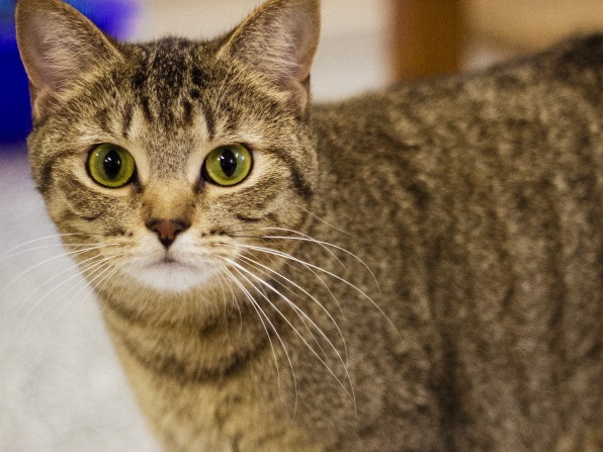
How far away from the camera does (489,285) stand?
125cm

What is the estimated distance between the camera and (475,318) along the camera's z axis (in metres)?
1.25

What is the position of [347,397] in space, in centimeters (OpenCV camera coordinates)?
(5, 19, 115)

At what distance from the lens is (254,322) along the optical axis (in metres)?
1.16

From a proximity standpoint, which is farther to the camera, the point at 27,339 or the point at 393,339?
the point at 27,339

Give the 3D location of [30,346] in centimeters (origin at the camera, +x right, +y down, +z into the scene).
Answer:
(-55, 25, 220)

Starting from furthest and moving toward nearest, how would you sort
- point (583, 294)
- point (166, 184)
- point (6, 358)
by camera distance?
point (6, 358)
point (583, 294)
point (166, 184)

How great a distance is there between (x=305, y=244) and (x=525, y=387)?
34 centimetres

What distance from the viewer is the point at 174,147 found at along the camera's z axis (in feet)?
3.55

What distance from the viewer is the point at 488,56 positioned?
335 centimetres

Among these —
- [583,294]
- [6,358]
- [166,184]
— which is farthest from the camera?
[6,358]

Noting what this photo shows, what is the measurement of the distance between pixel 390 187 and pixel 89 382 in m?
1.04

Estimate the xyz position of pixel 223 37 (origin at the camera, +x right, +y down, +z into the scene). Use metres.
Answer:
(-0.08, -0.20, 1.16)

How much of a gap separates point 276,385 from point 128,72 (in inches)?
14.6

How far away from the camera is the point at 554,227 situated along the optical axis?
1266mm

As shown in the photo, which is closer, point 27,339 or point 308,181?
point 308,181

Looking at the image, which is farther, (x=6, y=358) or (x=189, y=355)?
(x=6, y=358)

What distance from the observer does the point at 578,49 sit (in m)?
1.35

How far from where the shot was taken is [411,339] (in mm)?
1197

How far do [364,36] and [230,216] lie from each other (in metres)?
2.79

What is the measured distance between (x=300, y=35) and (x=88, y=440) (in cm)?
106

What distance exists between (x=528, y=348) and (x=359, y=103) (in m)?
0.37

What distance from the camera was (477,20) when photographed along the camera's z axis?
332cm
